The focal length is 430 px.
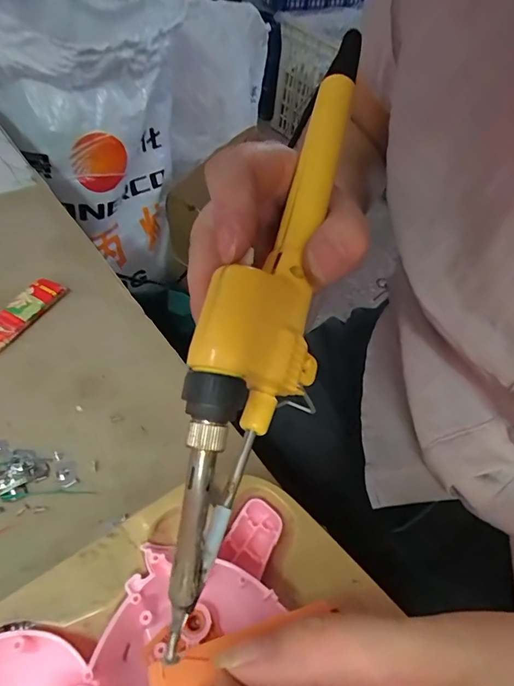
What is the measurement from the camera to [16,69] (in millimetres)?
542

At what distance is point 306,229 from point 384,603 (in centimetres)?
15.9

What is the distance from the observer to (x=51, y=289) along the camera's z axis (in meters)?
0.310

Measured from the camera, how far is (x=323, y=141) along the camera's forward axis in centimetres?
17.9

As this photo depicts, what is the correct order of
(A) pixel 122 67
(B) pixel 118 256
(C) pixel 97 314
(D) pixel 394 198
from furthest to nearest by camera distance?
(B) pixel 118 256
(A) pixel 122 67
(C) pixel 97 314
(D) pixel 394 198

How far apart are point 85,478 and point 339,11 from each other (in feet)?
7.016

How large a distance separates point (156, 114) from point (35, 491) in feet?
2.087

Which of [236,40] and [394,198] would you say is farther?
[236,40]

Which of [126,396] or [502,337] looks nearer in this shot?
[502,337]

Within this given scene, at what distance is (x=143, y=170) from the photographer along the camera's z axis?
720mm

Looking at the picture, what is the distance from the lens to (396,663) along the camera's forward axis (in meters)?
0.107

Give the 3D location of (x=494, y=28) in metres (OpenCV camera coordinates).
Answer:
(0.106, -0.141, 0.193)

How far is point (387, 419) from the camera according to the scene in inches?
11.62

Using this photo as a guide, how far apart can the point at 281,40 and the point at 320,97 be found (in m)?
1.913

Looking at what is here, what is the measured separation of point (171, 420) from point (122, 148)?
51.0 centimetres

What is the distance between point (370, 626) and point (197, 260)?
12.8cm

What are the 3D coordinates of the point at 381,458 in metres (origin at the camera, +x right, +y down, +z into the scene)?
(0.085, 0.078, 0.293)

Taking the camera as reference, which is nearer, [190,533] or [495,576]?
[190,533]

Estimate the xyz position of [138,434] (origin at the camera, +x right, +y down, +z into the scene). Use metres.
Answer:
(-0.070, 0.054, 0.256)

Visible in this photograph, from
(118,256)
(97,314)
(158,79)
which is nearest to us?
(97,314)

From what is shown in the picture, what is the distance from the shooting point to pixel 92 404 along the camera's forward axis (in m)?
0.264

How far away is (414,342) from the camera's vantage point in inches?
10.40

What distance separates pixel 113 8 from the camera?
63.2cm
